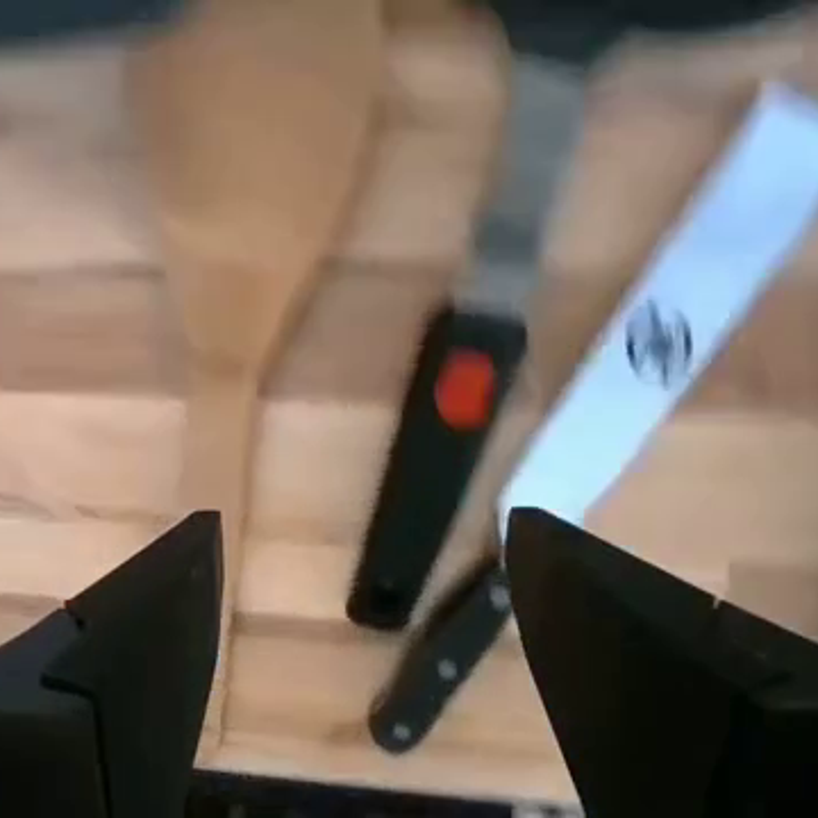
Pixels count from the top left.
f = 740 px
### Scanning the image from left to right, is the wooden spatula near 246,205 passed before the knife near 657,341?
Yes.

### In an upside-down mirrored copy of this picture, flipped only top to bottom, which half holds the knife near 657,341: right or left?
Right.

### Scanning the photo bottom row first and moving up, which gets encountered earlier, the wooden spatula near 246,205 or the knife near 657,341?
The knife.

### Which has less clearance from the photo's bottom edge, the wooden spatula near 246,205 or the knife near 657,341?
The knife.

